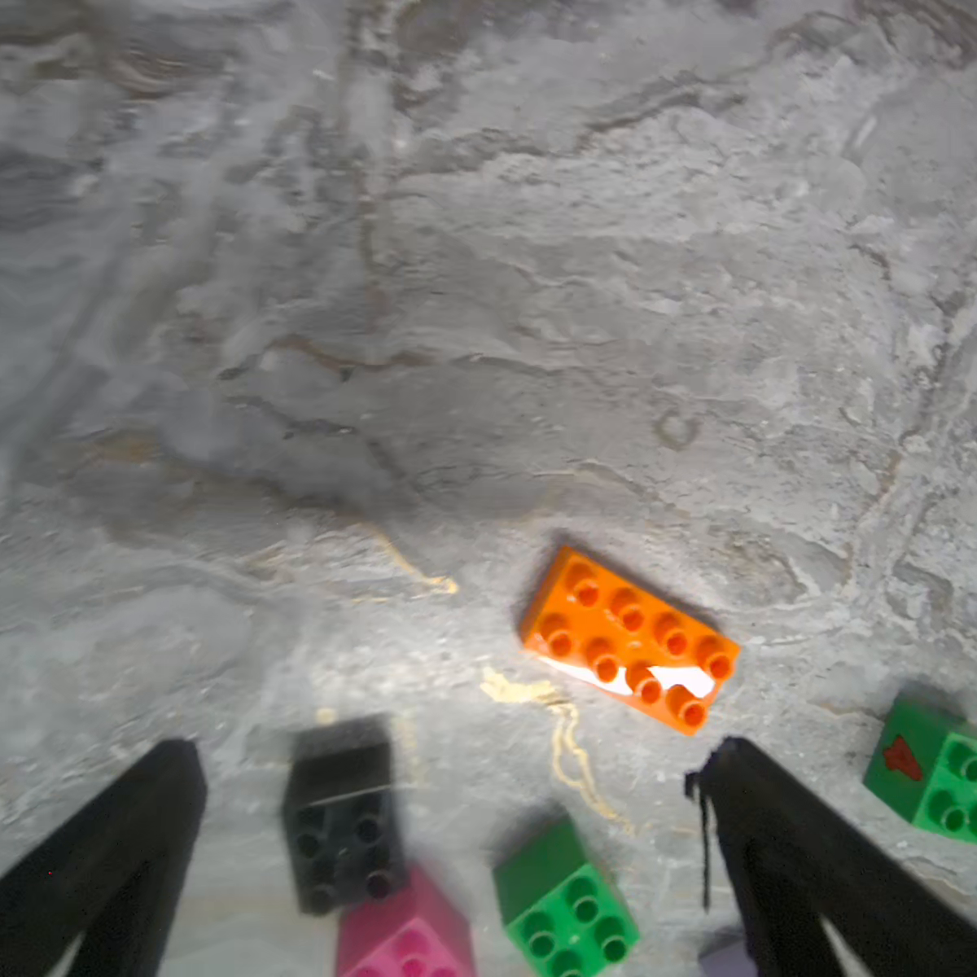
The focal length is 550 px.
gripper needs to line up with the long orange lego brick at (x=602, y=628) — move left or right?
right

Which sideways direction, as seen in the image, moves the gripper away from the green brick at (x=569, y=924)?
left

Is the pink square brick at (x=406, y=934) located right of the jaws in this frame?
No.

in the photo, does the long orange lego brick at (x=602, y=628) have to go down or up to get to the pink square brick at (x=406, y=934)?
down

